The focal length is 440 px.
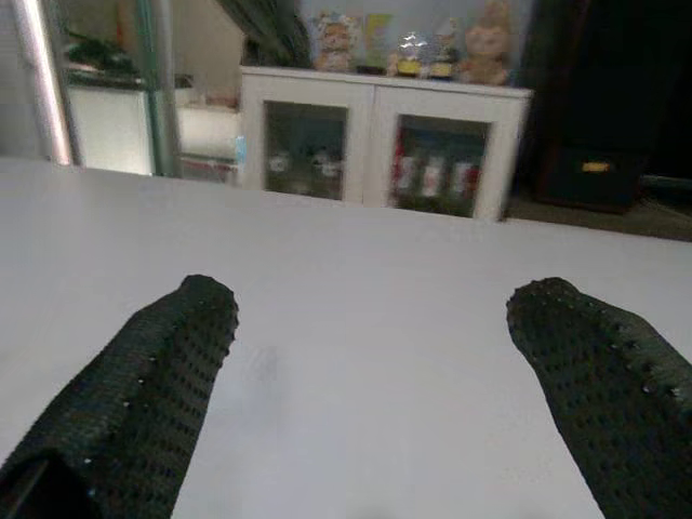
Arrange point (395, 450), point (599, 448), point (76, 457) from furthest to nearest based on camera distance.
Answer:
point (395, 450) > point (599, 448) > point (76, 457)

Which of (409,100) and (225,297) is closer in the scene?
(225,297)

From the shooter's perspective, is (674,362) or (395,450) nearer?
(674,362)

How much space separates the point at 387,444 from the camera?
25.3cm

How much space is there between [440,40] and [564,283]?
4.071 ft

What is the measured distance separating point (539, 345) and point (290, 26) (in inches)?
52.36

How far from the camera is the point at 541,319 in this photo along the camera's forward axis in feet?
0.306

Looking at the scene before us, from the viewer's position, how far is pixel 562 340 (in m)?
0.086

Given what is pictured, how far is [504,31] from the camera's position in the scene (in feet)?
3.697

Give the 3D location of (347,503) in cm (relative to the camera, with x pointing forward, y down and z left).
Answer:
(21.7, 12.5, -0.1)

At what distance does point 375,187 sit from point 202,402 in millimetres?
1042

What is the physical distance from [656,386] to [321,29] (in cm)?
128.7

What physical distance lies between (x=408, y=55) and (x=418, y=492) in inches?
46.42

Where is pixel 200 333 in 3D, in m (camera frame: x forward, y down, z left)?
(0.083, 0.015, 0.028)

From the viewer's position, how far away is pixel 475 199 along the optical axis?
108.3 cm

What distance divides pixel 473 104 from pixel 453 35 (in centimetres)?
30.1

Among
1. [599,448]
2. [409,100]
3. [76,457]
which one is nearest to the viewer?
[76,457]

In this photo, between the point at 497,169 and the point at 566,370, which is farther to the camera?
the point at 497,169

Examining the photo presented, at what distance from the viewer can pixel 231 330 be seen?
4.01 inches

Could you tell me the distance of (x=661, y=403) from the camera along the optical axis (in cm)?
6.2

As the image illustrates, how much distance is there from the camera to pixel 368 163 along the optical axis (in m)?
1.084

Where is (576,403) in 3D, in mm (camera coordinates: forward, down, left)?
(82, 28, -44)

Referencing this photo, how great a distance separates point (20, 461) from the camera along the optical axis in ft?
0.179
